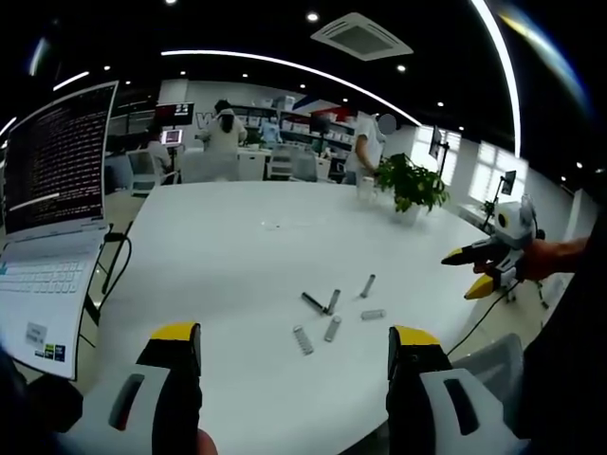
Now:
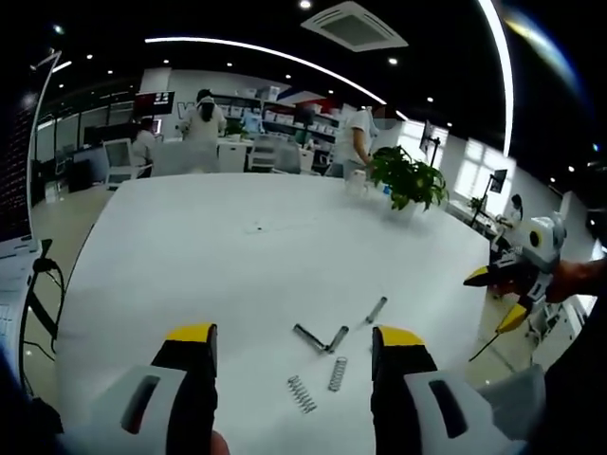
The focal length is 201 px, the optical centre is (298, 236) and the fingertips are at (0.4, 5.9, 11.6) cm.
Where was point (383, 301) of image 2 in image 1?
[373, 278]
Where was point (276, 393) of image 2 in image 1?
[284, 339]
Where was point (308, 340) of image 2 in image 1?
[312, 305]
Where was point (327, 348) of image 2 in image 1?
[326, 310]
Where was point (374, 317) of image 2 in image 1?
[367, 292]
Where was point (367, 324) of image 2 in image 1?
[361, 298]
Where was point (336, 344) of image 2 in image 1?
[332, 306]
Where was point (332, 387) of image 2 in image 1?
[327, 338]
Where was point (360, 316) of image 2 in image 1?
[356, 291]
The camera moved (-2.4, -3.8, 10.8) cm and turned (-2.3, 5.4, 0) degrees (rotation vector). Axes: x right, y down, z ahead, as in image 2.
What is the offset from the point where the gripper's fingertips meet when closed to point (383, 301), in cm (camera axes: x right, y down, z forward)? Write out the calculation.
In image 1: (373, 278)
Lens distortion: too large to triangulate
Estimated depth ≈ 29.6 cm
Right of the camera ≈ 14.0 cm
Down from the camera ≈ 10.7 cm
Offset = (right, down, depth) - fingertips = (14.0, 10.7, 29.6) - (0.4, 5.9, 11.6) = (13.6, 4.8, 18.0) cm
Between the fingers? no
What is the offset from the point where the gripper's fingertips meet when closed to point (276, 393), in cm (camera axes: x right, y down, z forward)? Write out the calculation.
In image 1: (284, 339)
Lens distortion: too large to triangulate
Estimated depth ≈ 18.9 cm
Right of the camera ≈ -2.7 cm
Down from the camera ≈ 19.2 cm
Offset = (right, down, depth) - fingertips = (-2.7, 19.2, 18.9) - (0.4, 5.9, 11.6) = (-3.1, 13.3, 7.3) cm
Between the fingers? no
